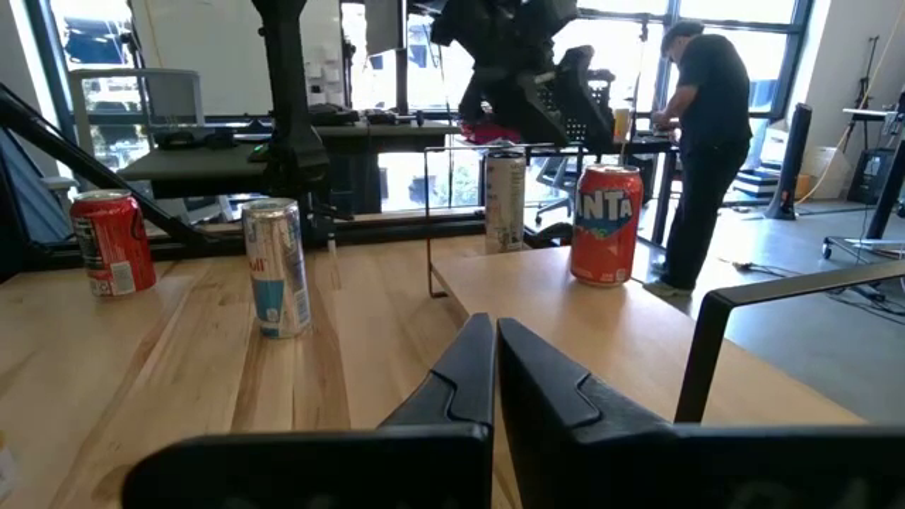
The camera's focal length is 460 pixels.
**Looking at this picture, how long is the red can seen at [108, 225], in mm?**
approx. 119 millimetres

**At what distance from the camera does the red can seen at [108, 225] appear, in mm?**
approx. 511 millimetres

